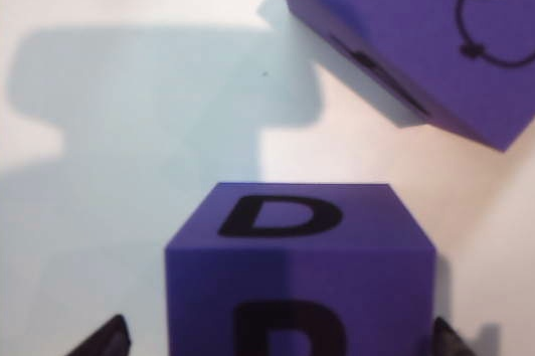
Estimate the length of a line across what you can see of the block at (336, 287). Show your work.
Actual size ≈ 4.9 cm
Edge pixels: (167, 287), (432, 287)
Size in the image = 432 − 167 = 265 px
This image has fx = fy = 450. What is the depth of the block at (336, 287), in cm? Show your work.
Distance = focal length × actual size ÷ size in the image = 450 × 4.9 ÷ 265 = 8.3 cm
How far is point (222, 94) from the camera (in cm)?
12.8
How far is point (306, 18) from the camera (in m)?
0.11
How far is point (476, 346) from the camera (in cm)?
14.5
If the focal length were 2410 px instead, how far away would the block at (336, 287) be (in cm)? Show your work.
Distance = focal length × actual size ÷ size in the image = 2410 × 4.9 ÷ 265 = 44.6 cm
